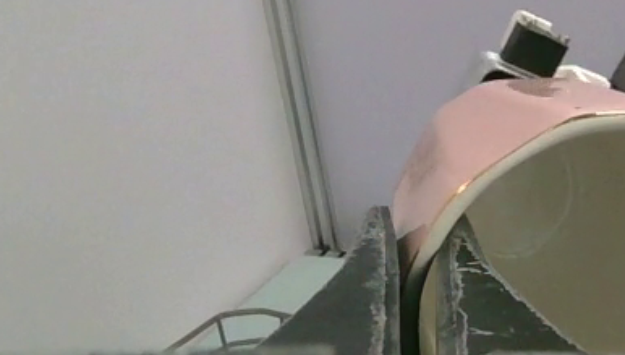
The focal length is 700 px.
Check which of the point at column 242, row 326 and the point at column 104, row 248 is farther from the camera.
the point at column 242, row 326

Hey, which is nearer the camera, the point at column 522, row 200 or the point at column 25, row 127?
the point at column 522, row 200

How far does the camera sit from the point at column 298, row 180? No need to be exact.
about 99 cm

Could you estimate how far the point at column 2, row 112 is from the camera? No need to be exact.
about 63 cm

Let me know the depth of the point at column 583, row 198. No need to be exact.
about 17 cm

Report the point-to-point distance between the point at column 242, row 326 and the point at column 25, row 127. No need to be exact.
about 34 cm

Give an estimate of the distance between the point at column 522, row 200 and the point at column 2, row 112. No need to be exact.
about 55 cm

